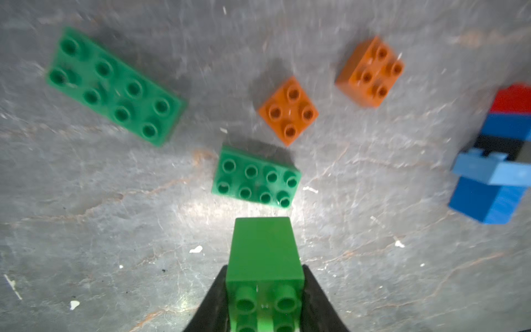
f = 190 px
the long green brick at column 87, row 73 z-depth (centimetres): 10.2
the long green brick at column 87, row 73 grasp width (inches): 1.2
